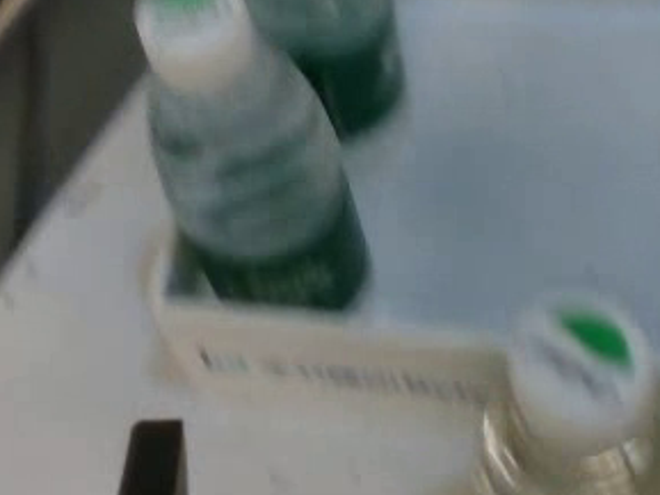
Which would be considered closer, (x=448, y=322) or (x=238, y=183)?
(x=238, y=183)

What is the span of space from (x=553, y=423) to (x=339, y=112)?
0.684ft

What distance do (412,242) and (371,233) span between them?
0.017 m

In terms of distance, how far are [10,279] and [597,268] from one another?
24.3 cm

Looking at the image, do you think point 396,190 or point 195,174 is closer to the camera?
point 195,174

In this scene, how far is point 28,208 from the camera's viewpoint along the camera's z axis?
0.784 metres

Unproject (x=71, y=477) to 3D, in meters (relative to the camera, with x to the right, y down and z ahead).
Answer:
(-0.101, 0.090, 0.536)

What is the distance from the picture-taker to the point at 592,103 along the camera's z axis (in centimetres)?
58.3

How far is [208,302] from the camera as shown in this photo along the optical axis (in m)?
0.476

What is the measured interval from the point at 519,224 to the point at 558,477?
0.214 m

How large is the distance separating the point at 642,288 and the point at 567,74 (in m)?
0.105

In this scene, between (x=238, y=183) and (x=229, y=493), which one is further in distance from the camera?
(x=229, y=493)

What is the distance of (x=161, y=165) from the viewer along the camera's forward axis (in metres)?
0.428

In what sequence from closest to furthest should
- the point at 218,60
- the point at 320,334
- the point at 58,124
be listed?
the point at 218,60 < the point at 320,334 < the point at 58,124

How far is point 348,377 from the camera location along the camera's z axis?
49.2cm

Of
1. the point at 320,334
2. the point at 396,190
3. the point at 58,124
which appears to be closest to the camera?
the point at 320,334

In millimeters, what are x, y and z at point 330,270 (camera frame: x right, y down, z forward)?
(0, 8, 473)

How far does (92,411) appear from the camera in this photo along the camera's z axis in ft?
1.801

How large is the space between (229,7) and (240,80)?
0.021 metres

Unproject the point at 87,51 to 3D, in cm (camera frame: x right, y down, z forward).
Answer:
(-13.6, -11.1, 77.0)

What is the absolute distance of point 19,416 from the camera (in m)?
0.553

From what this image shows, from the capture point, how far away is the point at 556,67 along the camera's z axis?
59.5 cm

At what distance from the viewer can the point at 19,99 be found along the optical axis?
0.730 meters
